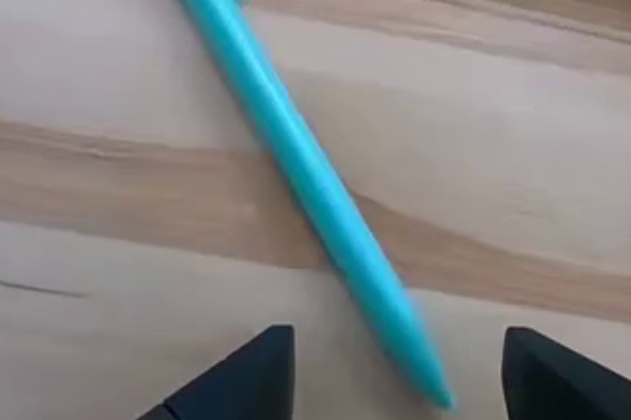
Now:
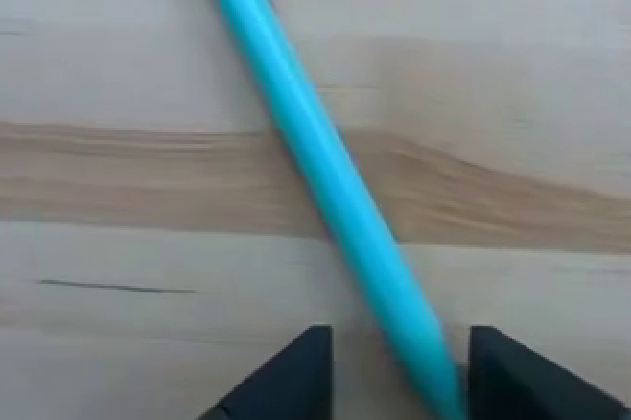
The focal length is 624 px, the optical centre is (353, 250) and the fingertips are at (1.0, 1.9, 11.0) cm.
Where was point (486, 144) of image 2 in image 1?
[395, 186]
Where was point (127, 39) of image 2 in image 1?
[68, 40]
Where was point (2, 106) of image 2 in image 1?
out of view
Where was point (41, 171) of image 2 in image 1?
out of view
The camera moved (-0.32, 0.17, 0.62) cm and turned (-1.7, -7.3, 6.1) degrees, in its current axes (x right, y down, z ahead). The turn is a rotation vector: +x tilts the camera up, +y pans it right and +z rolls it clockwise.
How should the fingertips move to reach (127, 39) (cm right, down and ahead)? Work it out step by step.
In image 1: (68, 40)
Lens distortion: small
Without the rotation = (68, 40) rotated by (1.7, 7.3, -6.1) degrees = (137, 57)
Shift in y = 57 - 39 = 18 px
Pixels from centre = 57 - 250 = -193 px
Depth = (focal length · move down - pixels from centre · move ahead) / shift = (624 · 0.17 - (-193) · 0.62) / 18 = (106.08 - (-119.66)) / 18 = 225.74 / 18 = 12.5 cm
Right of the camera = (x - centre x) · depth / focal length = (127 - 353) · 12.5 / 624 = -4.5 cm
Down from the camera = (y - centre y) · depth / focal length = (39 - 250) · 12.5 / 624 = -4.2 cm
Offset = (right, down, depth) - fingertips = (-4.5, -4.2, 12.5) - (1.0, 1.9, 11.0) = (-5.5, -6.1, 1.5) cm
Between the fingers? no
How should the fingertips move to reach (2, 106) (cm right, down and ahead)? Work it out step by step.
In image 1: out of view, so can't triangulate
Depth ≈ 12.4 cm
Right of the camera = (x - centre x) · depth / focal length = (2 - 353) · 12.4 / 624 = -7.0 cm
Down from the camera = (y - centre y) · depth / focal length = (106 - 250) · 12.4 / 624 = -2.9 cm
Offset = (right, down, depth) - fingertips = (-7.0, -2.9, 12.4) - (1.0, 1.9, 11.0) = (-8.0, -4.8, 1.4) cm
Between the fingers? no
